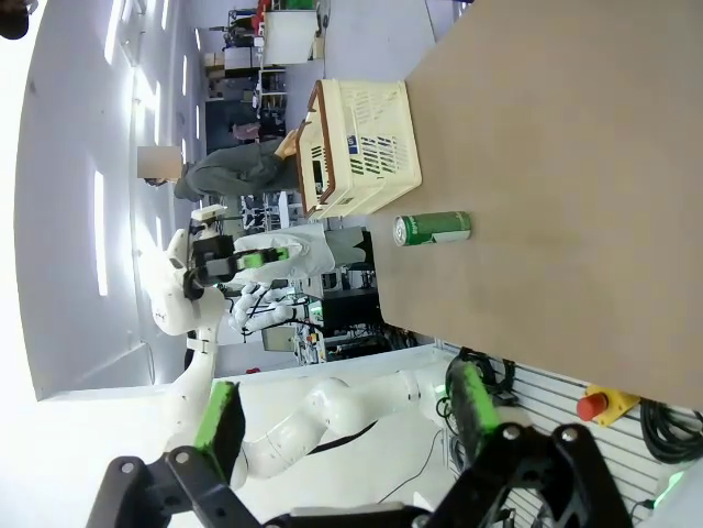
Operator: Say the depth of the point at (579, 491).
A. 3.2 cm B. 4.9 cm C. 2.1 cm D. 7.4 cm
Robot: D.
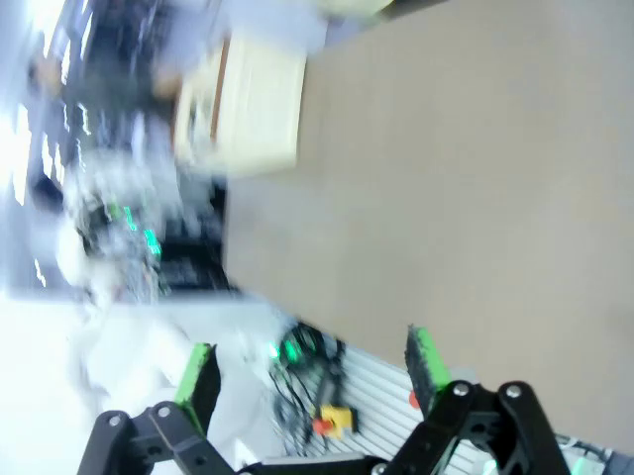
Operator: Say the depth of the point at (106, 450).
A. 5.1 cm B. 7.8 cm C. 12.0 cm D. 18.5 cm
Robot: B.
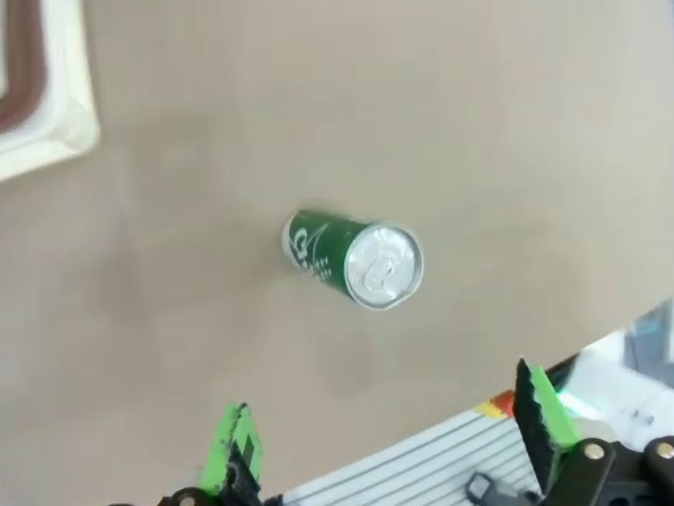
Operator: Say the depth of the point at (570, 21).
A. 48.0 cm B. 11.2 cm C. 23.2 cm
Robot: A.
